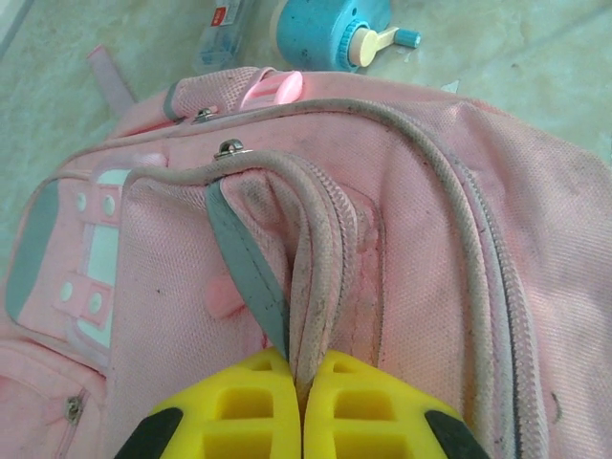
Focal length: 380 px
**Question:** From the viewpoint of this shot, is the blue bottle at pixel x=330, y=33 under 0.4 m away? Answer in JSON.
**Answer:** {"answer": true}

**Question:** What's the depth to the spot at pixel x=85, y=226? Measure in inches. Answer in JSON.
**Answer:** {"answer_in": 9.4}

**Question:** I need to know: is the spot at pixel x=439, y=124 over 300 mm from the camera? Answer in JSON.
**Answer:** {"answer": false}

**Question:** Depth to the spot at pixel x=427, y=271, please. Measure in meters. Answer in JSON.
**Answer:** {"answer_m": 0.094}

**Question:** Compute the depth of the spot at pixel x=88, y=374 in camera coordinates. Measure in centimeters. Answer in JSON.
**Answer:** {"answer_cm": 21.5}

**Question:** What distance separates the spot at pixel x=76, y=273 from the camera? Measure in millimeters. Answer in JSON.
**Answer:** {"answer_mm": 235}

